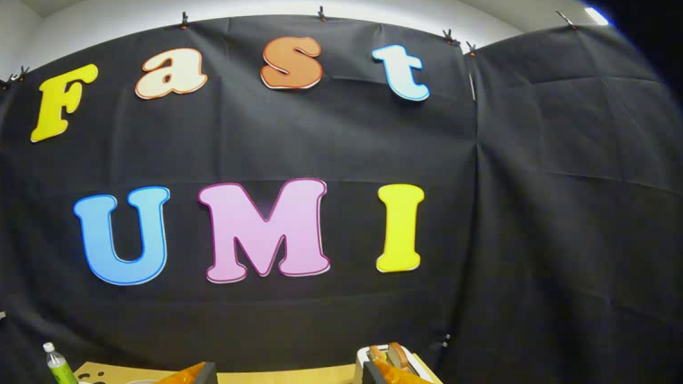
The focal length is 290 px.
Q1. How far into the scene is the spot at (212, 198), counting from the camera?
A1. From where the picture was taken, the spot at (212, 198) is about 75.9 cm away.

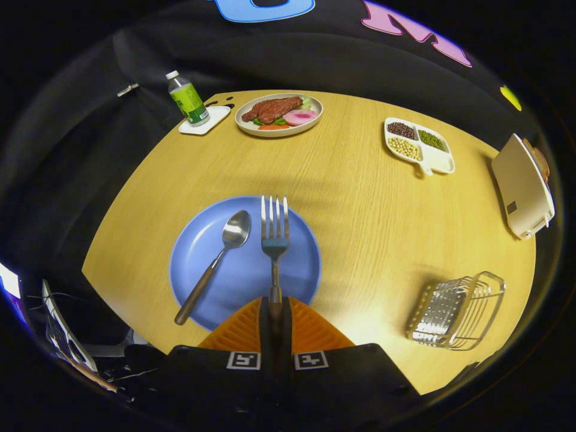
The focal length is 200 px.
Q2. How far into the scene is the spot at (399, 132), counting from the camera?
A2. From where the picture was taken, the spot at (399, 132) is about 33.9 cm away.

